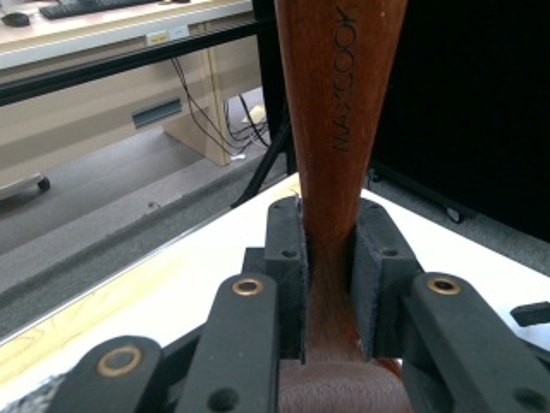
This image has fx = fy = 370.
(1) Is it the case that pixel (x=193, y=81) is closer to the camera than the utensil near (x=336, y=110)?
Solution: no
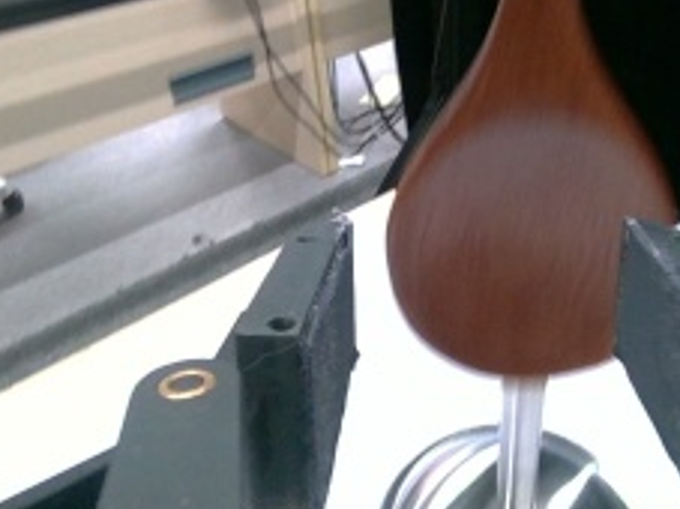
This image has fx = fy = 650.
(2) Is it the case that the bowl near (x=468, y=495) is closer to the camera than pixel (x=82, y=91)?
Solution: yes
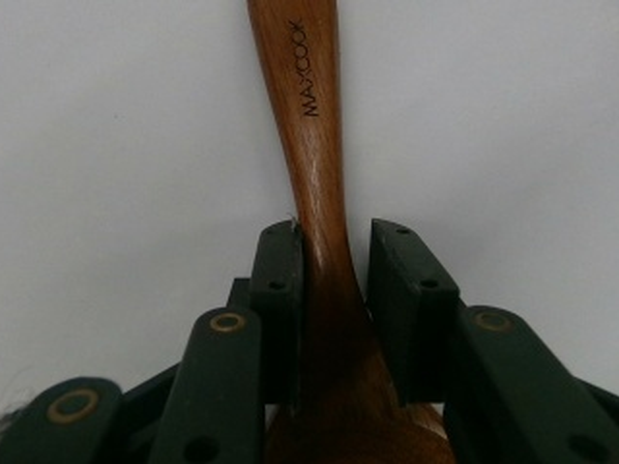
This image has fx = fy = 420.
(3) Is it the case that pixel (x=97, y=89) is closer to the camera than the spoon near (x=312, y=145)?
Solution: no
